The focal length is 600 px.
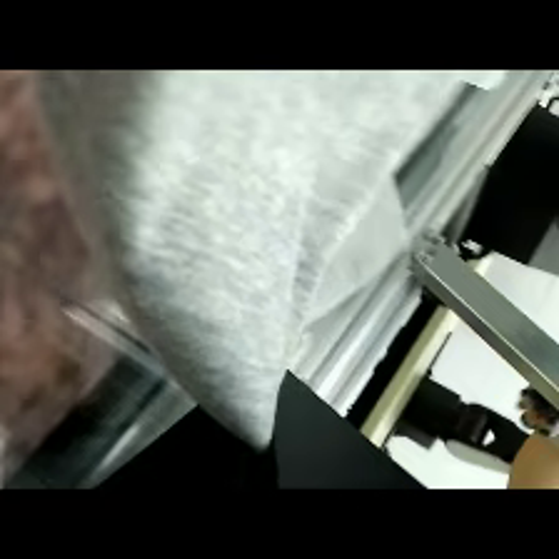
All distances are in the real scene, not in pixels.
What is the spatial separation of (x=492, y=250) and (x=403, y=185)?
0.260 meters

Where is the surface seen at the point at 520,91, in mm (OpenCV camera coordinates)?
(230, -175, 531)

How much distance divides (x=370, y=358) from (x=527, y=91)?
0.284 metres

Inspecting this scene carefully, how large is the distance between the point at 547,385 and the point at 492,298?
0.069m

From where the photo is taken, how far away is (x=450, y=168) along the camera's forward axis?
47.4 cm

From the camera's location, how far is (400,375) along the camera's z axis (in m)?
0.747

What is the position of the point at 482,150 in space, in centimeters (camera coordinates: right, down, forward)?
(18.4, -11.4, 49.5)

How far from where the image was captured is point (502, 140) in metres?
0.505

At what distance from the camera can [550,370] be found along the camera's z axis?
386 mm

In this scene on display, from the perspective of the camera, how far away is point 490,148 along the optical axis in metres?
0.498

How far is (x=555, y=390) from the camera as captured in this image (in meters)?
0.381

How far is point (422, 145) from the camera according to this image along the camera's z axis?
1.197ft

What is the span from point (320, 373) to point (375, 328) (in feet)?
0.218

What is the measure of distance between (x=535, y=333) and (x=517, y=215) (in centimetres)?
17.1

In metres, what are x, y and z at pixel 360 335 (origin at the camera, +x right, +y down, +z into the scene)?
(0.071, 0.033, 0.428)

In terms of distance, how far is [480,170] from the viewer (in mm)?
496

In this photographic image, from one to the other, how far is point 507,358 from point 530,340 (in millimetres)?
19

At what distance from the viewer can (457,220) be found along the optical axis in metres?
0.538
